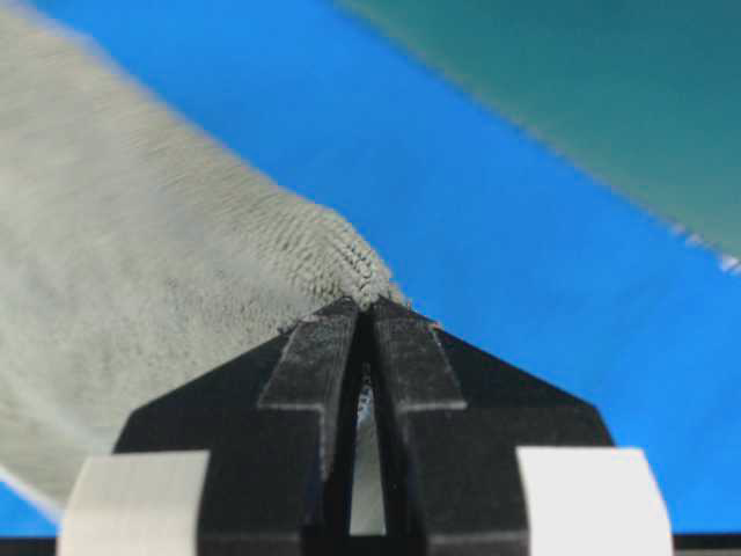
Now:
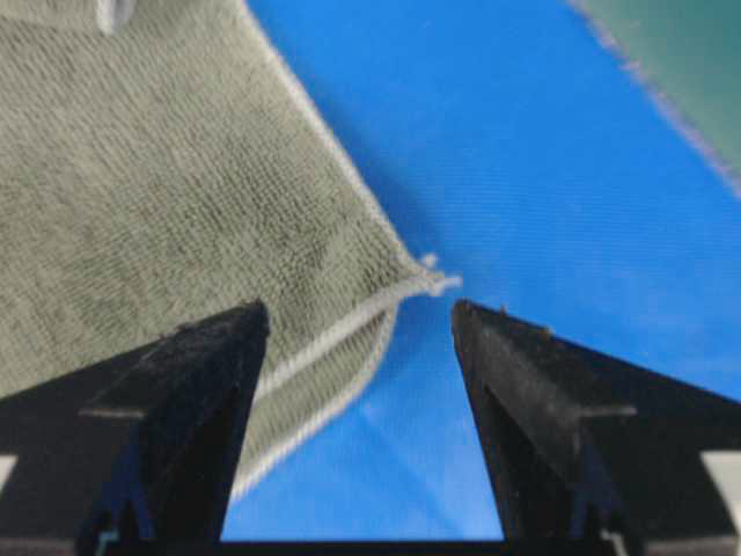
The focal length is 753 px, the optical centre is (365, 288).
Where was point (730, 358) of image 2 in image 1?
[646, 305]
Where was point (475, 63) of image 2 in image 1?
[454, 178]
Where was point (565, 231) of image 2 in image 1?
[527, 254]
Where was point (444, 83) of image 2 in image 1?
[438, 192]
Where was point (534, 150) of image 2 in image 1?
[498, 215]
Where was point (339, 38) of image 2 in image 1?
[375, 182]
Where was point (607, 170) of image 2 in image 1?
[544, 217]
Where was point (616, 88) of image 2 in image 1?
[538, 173]
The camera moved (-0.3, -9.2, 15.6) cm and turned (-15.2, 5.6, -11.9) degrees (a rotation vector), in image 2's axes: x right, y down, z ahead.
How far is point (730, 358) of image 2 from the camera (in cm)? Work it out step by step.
Match in image 1: (646, 305)
Lens distortion: small
Corrected for the turn = (646, 305) rotated by (15.2, -5.6, 11.9) degrees = (581, 156)
Parallax in y = 156 − 358 = -202 px
Pixels from centre = 156 − 288 = -132 px
Depth = (focal length × move down − pixels from centre × move ahead) / parallax = (753 × (-9.2) − (-132) × 15.6) / (-202) = (-6927.6 − (-2059.2)) / (-202) = -4868.4 / (-202) = 24.1 cm
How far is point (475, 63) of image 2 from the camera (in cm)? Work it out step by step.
Match in image 1: (454, 178)
Lens distortion: small
Corrected for the turn = (454, 178) rotated by (15.2, -5.6, 11.9) degrees = (428, -21)
Parallax in y = -21 − 63 = -84 px
Pixels from centre = -21 − 288 = -309 px
Depth = (focal length × move down − pixels from centre × move ahead) / parallax = (753 × (-9.2) − (-309) × 15.6) / (-84) = (-6927.6 − (-4820.4)) / (-84) = -2107.2 / (-84) = 25.1 cm
